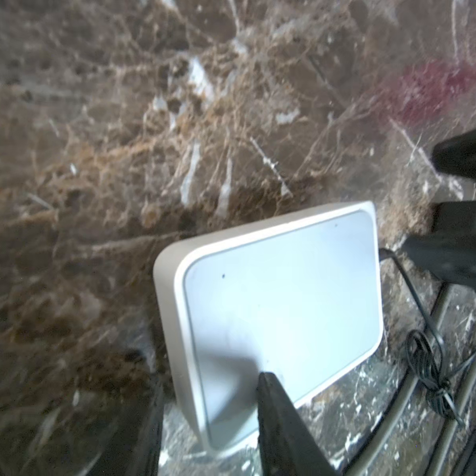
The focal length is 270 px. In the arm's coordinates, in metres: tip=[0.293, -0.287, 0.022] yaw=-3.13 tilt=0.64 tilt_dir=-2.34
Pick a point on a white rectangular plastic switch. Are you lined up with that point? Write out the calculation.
White rectangular plastic switch: at (269, 301)
Going straight down, the gripper lands at: (206, 392)
Error right in the image ≈ 0.021 m
Error up in the image ≈ 0.030 m
Image right, in the arm's axes = (cos(yaw), sin(yaw)) = (cos(-3.13), sin(-3.13)) = (-1.000, -0.012)
Image up, in the arm's axes = (-sin(yaw), cos(yaw)) = (0.012, -1.000)
Move = error right × image right + error up × image up = 0.021 × (-1.000, -0.012) + 0.030 × (0.012, -1.000) = (-0.021, -0.030) m
Target = tip + move = (0.293, -0.287) + (-0.021, -0.030) = (0.272, -0.317) m
Length of the move = √((-0.021)² + (-0.030)²) = 0.037 m
Lined up (within 0.02 m)? 0.037 ≥ 0.02, so no
